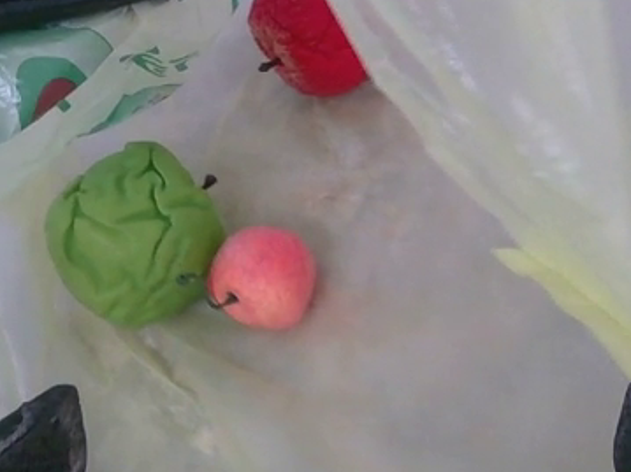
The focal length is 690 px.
Q1. Suppose the pink-red fruit at pixel (262, 276) was accidentally set down in the green fruit at pixel (132, 232)'s spot. To return it, should it go left or right in this view?
A) right
B) left
A1. A

Q2. From the camera's view, the green fruit at pixel (132, 232) is not on which side of the red fruit at pixel (304, 30): right or left?
A) right
B) left
A2. A

